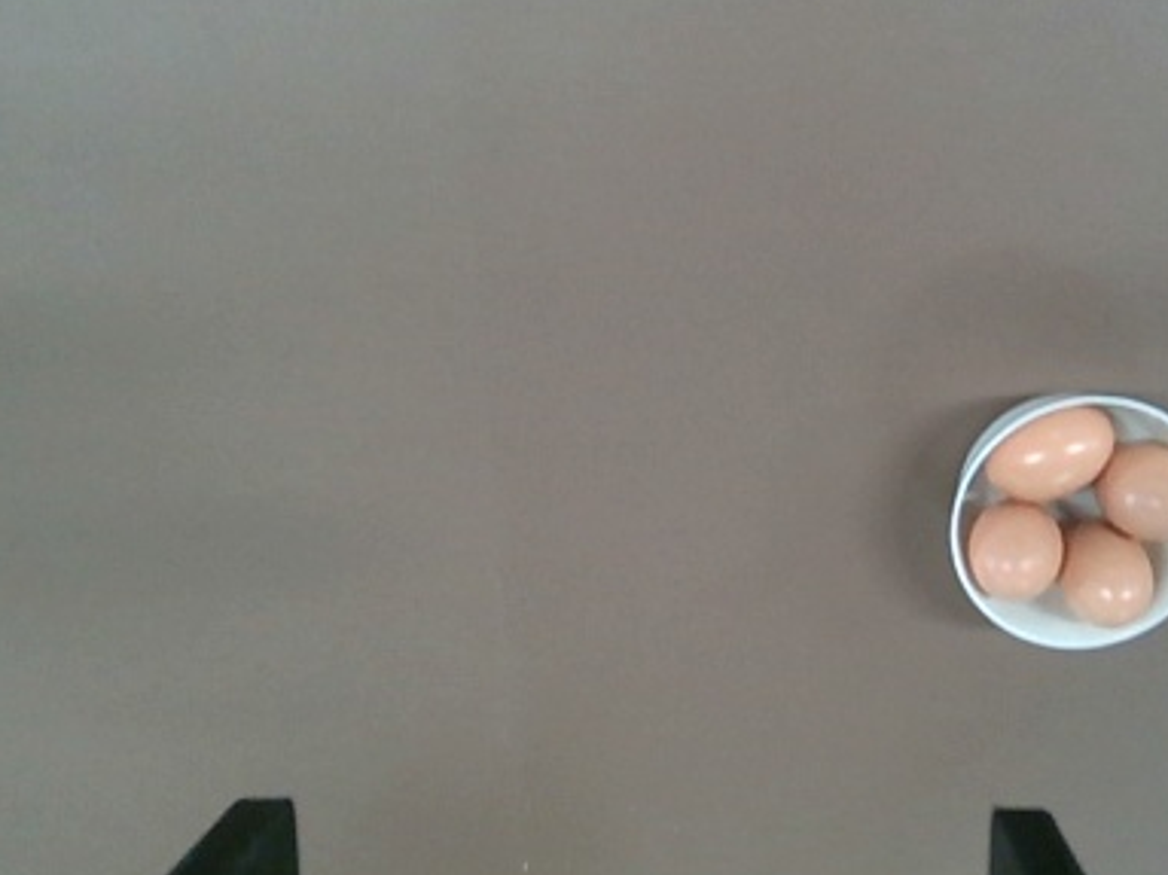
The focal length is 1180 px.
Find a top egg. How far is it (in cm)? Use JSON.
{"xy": [1050, 455], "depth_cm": 50.8}
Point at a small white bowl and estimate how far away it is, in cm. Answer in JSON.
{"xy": [1038, 623], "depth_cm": 52.7}
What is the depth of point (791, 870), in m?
0.624
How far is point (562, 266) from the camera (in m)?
0.527
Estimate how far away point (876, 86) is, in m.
0.502
